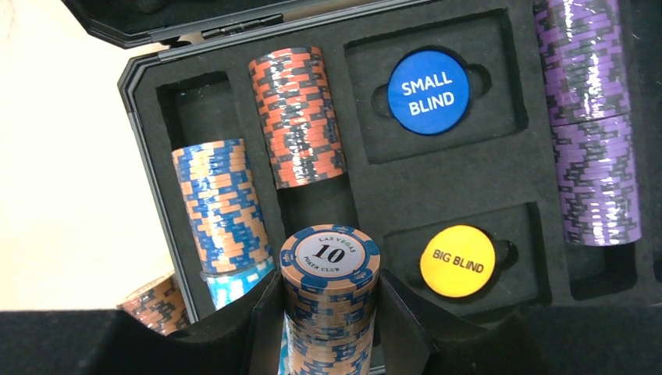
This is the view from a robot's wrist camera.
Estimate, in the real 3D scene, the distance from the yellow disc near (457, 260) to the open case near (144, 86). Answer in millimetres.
209 mm
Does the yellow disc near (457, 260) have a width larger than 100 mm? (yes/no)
no
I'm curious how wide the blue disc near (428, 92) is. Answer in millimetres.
49 mm
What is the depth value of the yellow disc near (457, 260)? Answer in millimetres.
215 mm
